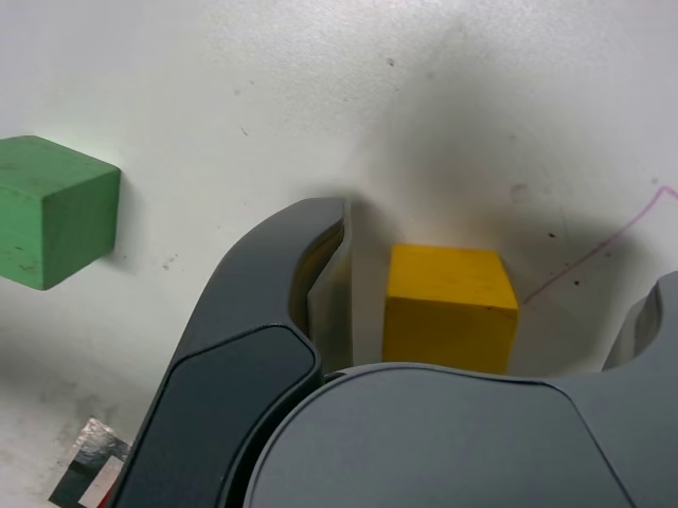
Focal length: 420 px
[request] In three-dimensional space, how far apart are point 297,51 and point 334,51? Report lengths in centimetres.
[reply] In the real scene, point 297,51 and point 334,51 are separated by 1.3 centimetres, point to point.
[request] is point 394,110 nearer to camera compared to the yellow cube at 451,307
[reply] Nope
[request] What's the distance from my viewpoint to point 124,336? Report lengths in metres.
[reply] Point 124,336 appears at a camera distance of 0.214 metres.
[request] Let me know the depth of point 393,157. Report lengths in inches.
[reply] The distance between the lens and point 393,157 is 5.8 inches.
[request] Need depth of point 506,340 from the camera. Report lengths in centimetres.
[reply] Point 506,340 is at a depth of 12.1 centimetres.
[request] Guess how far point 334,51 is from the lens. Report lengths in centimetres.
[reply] From the lens, point 334,51 is about 13.6 centimetres away.
